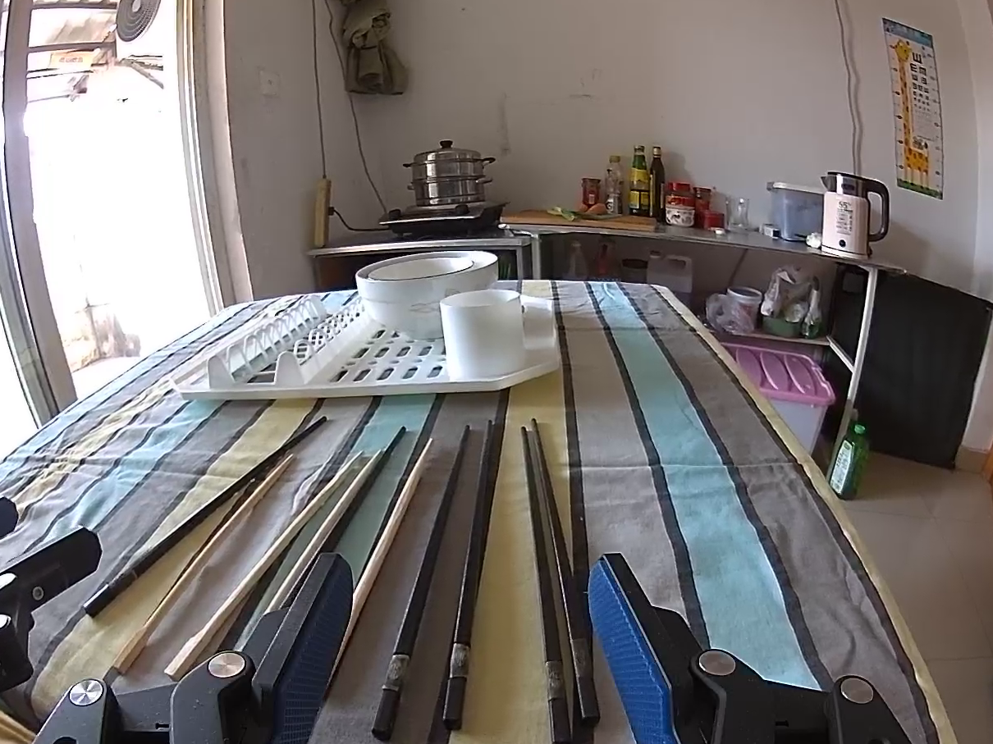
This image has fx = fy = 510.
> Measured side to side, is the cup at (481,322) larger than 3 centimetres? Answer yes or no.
Yes
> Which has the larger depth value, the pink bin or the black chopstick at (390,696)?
The pink bin
